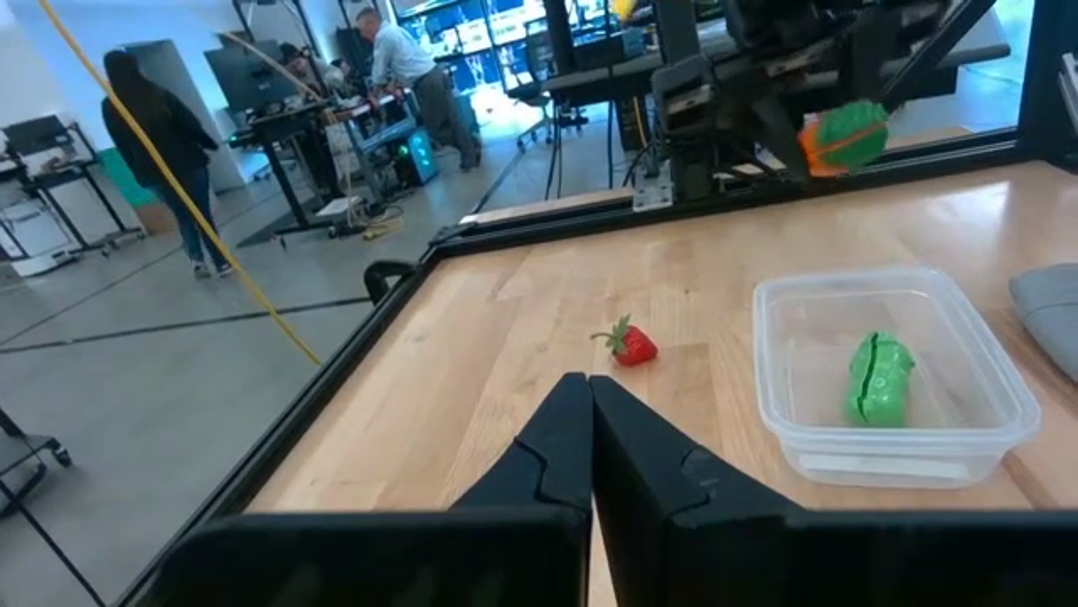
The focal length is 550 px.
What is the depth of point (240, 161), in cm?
510.1
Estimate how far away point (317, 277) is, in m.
3.504
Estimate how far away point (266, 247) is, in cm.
451.0
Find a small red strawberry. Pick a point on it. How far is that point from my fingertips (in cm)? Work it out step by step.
Where the fingertips would meet: pixel (593, 403), depth ≈ 11.0 cm
Small red strawberry: pixel (634, 351), depth ≈ 43.8 cm
Ahead = object depth − fingertip depth = 43.8 − 11.0 = 32.8 cm
Right of the fingertips ≈ 6.3 cm
Down from the fingertips ≈ 1.6 cm
Straight-line distance = √(ahead² + right² + down²) = √(32.8² + 6.3² + 1.6²) = 33.4 cm
